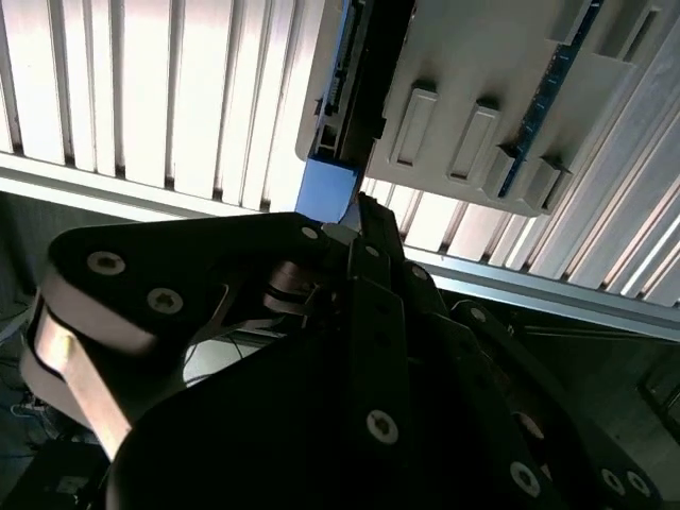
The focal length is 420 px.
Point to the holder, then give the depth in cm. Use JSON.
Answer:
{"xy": [478, 97], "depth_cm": 29.0}

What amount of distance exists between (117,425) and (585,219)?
0.38 metres

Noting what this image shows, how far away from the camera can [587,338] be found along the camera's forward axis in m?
1.25

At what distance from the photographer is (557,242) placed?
1.183ft

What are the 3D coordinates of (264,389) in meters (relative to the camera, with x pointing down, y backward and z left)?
(0.023, -0.070, 0.012)

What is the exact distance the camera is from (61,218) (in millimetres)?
1252

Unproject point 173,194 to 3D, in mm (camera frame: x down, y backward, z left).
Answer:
(-47, -344, 136)

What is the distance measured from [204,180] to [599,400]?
5.122 ft

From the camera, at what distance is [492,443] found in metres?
0.07

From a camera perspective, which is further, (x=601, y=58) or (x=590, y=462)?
(x=601, y=58)

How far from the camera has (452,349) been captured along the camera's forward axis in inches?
3.57

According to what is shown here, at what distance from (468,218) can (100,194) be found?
30.6 cm

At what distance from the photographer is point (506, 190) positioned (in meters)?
0.30

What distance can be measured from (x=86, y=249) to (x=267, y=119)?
0.26m

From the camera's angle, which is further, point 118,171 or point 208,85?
point 118,171

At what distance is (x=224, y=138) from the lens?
320mm

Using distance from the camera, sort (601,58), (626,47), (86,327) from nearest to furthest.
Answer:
(86,327)
(626,47)
(601,58)

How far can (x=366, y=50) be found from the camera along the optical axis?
147 millimetres
